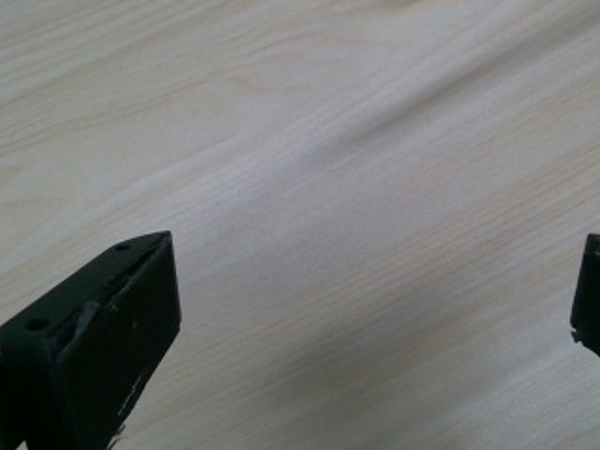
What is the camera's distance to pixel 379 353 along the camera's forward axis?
13.3cm

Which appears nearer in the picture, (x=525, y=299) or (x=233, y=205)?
(x=525, y=299)

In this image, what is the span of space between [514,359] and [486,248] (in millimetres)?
37

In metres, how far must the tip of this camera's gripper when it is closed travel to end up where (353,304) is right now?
0.033

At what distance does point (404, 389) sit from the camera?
129 millimetres

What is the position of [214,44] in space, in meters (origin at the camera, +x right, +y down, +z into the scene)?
(-0.035, -0.075, 0.172)

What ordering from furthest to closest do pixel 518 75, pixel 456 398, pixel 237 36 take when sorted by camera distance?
pixel 237 36, pixel 518 75, pixel 456 398

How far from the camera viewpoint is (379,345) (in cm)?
13.4

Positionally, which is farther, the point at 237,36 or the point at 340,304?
the point at 237,36

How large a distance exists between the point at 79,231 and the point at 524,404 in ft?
0.547

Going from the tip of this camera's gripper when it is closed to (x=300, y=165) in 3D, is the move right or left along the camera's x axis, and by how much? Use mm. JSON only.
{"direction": "left", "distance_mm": 20}

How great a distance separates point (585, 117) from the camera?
14.1cm

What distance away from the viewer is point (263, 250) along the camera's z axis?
148mm

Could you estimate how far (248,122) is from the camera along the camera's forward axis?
16.1cm

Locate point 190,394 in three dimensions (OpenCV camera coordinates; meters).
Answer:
(-0.036, 0.057, 0.139)

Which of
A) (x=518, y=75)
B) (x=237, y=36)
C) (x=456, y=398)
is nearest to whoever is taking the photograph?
(x=456, y=398)

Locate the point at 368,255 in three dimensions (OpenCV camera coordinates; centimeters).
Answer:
(2.4, 1.1, 14.1)

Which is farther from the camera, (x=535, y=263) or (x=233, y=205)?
(x=233, y=205)

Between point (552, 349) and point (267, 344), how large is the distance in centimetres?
9.4

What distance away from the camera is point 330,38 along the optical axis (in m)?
0.165

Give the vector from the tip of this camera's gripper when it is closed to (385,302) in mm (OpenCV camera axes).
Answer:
(9, 19, 25)

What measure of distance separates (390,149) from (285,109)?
44 mm

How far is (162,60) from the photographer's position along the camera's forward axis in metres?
0.174

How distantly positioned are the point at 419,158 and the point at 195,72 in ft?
0.318

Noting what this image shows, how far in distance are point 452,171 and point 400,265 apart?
0.130 ft

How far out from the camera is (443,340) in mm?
131

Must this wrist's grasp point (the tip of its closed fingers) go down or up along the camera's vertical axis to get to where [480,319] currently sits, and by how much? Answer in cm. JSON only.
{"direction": "down", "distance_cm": 2.4}
